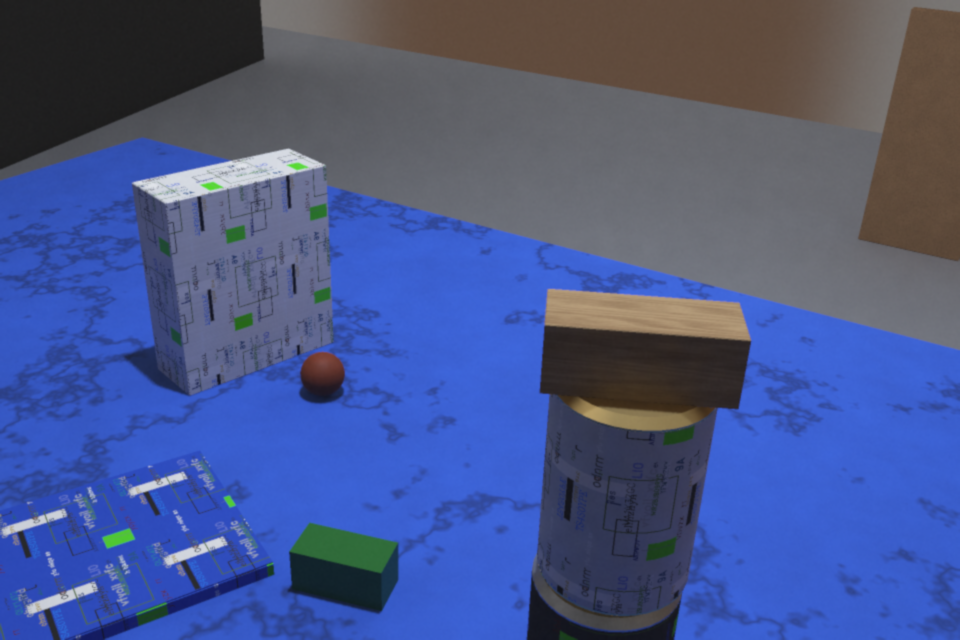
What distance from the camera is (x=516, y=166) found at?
4.053 meters

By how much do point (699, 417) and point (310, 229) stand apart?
0.562 m

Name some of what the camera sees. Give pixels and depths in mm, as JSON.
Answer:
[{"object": "box", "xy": [236, 266], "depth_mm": 851}, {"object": "block", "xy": [344, 566], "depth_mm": 634}]

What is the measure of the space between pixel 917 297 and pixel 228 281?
2721mm

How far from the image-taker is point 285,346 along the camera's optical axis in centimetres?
92.2

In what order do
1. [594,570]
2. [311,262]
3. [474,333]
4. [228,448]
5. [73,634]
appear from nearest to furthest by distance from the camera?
[594,570], [73,634], [228,448], [311,262], [474,333]

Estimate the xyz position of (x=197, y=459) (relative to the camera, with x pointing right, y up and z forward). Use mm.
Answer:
(-224, -111, 766)

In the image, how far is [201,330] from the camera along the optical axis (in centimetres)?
85.0

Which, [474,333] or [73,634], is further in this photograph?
[474,333]

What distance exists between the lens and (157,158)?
1.440 metres

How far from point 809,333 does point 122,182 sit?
92.8 centimetres

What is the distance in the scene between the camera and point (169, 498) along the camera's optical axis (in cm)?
72.2

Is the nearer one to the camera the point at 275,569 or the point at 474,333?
the point at 275,569

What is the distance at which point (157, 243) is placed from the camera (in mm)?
818

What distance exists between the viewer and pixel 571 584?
44.4 cm

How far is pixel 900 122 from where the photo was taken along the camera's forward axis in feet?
10.620

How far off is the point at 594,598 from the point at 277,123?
429.3 centimetres

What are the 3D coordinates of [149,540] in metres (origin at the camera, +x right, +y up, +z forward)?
(-0.233, -0.155, 0.681)
